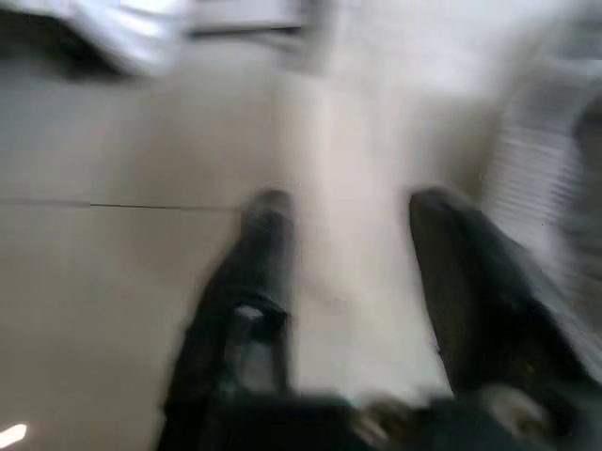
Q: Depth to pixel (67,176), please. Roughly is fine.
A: I'd estimate 91 centimetres.
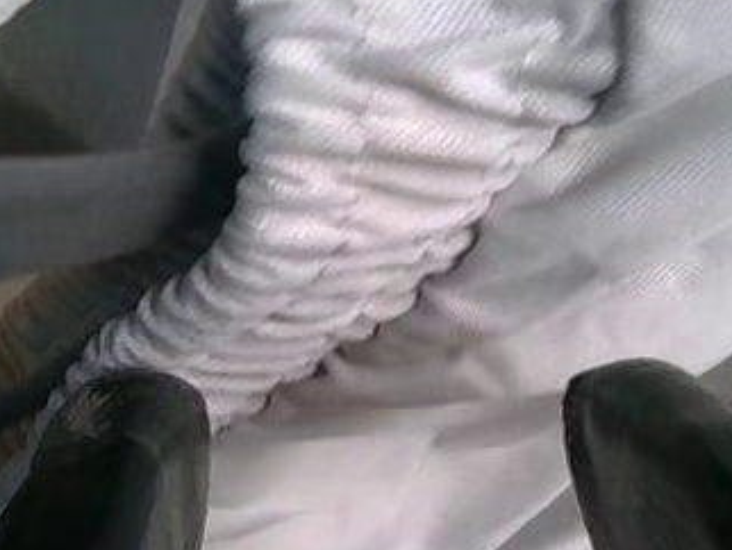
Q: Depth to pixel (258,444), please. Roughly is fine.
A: I'd estimate 14 centimetres.
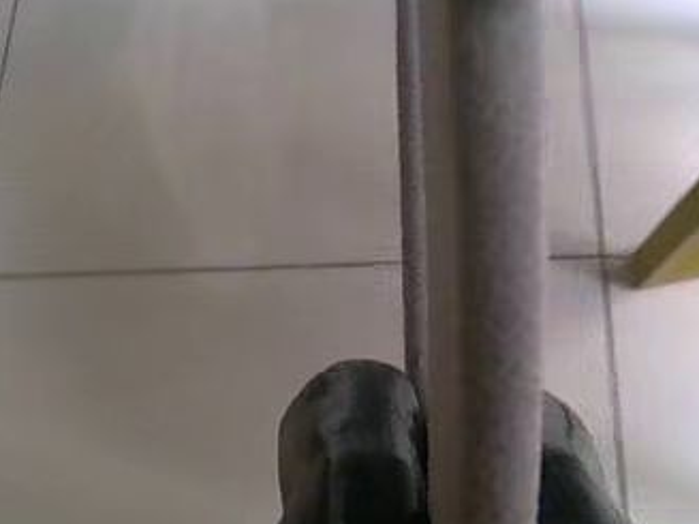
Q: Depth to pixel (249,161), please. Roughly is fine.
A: I'd estimate 80 centimetres.
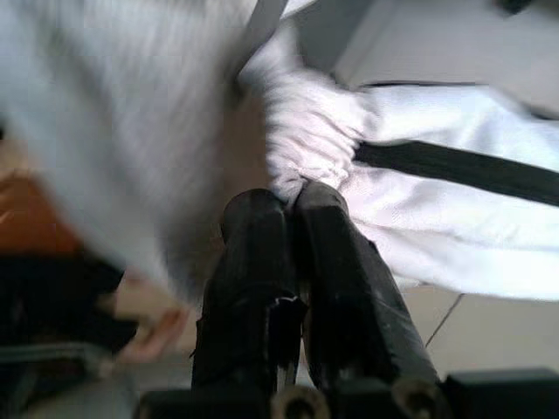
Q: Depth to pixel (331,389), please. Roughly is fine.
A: I'd estimate 6 centimetres.
